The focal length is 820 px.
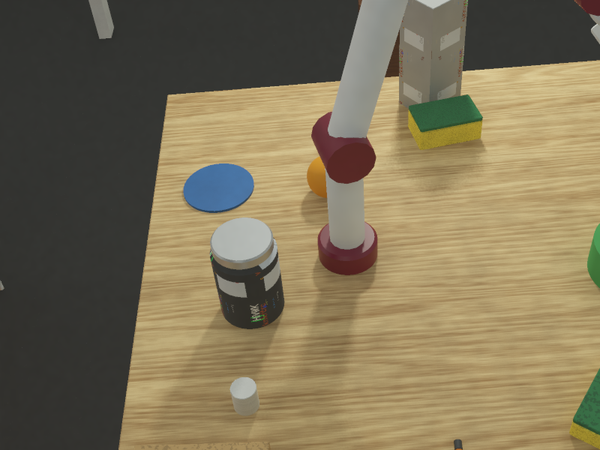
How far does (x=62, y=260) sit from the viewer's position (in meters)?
2.344

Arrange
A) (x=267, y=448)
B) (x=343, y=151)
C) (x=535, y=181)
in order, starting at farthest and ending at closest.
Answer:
(x=535, y=181), (x=343, y=151), (x=267, y=448)

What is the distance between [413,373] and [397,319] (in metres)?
0.082

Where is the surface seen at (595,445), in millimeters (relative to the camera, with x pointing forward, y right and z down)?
(867, 312, 233)

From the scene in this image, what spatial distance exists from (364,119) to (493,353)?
1.027 feet

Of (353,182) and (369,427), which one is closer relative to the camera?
(369,427)

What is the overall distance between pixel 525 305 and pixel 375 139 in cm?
37.6

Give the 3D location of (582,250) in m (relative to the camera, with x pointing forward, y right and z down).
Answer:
(1.070, 0.367, 0.034)

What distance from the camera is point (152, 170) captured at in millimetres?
2600

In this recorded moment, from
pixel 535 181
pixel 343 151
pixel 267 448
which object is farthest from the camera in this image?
pixel 535 181

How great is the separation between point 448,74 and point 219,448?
0.679 m

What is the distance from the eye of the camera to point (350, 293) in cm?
104.8

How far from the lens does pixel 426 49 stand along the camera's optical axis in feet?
3.951

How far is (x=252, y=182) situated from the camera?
1.208 meters

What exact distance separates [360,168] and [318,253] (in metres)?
0.188

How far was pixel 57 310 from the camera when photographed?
221.2cm

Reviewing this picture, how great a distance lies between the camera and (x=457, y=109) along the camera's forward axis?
1.235 meters

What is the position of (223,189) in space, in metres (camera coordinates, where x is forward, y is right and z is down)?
(1.202, -0.111, -0.052)

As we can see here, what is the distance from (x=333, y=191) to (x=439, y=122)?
0.986 ft

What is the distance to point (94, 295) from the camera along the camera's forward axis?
2.241 m

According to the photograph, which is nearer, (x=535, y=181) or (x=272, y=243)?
(x=272, y=243)

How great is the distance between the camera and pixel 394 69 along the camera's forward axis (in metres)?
2.471
